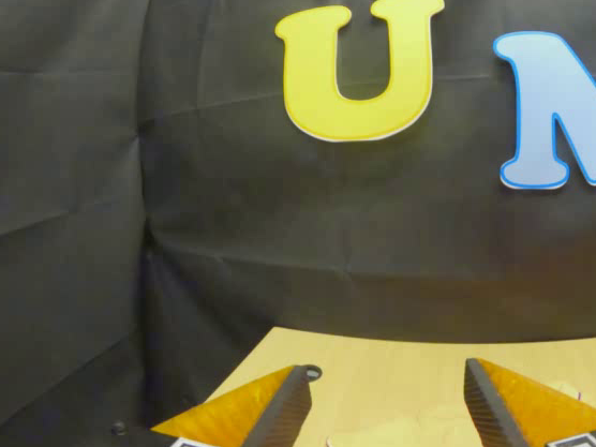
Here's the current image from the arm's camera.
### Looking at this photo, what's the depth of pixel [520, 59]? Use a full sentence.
Pixel [520, 59] sits 0.453 metres from the camera.

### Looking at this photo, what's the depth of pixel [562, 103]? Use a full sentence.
Pixel [562, 103] sits 0.431 metres from the camera.

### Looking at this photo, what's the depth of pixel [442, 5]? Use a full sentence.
Pixel [442, 5] sits 0.511 metres from the camera.

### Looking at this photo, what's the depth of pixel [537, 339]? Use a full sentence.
Pixel [537, 339] sits 0.553 metres from the camera.

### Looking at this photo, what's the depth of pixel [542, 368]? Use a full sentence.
Pixel [542, 368] sits 0.478 metres from the camera.

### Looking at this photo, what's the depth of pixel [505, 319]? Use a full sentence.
Pixel [505, 319] sits 0.576 metres from the camera.

